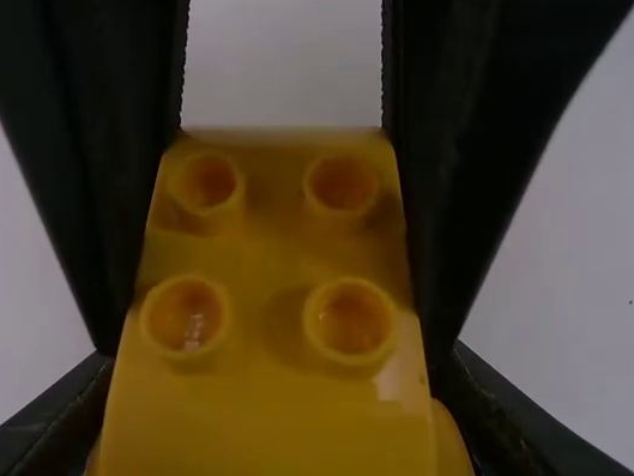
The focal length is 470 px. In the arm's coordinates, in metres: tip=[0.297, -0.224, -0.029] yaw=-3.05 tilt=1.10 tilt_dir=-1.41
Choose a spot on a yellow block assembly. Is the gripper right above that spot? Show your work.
Yellow block assembly: at (270, 355)
Going straight down, the gripper lands at: (273, 365)
Gap right in the picture ≈ 0.004 m
Gap up in the picture ≈ -0.010 m (as if seen from straight overhead; perspective puts the point's pixel above the landing spot)
Picture right, in the arm's axes = (cos(yaw), sin(yaw)) = (cos(-3.05), sin(-3.05)) = (-0.996, -0.091)
Picture up, in the arm's axes = (-sin(yaw), cos(yaw)) = (0.091, -0.996)
Move = gap right × picture right + gap up × picture up = 0.004 × (-0.996, -0.091) + (-0.010) × (0.091, -0.996) = (-0.005, 0.010) m
New position = tip + move = (0.297, -0.224) + (-0.005, 0.010) = (0.292, -0.214) m
Length of the move = √((-0.005)² + 0.010²) = 0.011 m
Lined up (within 0.02 m)? 0.011 < 0.02, so yes
